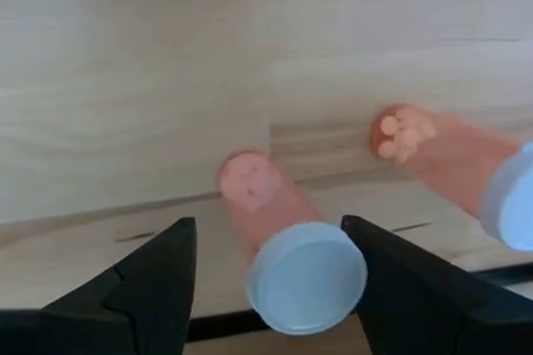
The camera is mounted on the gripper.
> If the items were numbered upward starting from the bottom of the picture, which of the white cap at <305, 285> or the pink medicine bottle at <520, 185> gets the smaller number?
the white cap
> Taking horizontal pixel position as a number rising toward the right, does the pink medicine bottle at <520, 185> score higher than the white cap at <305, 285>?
yes
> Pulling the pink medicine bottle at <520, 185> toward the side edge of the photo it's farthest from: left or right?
left
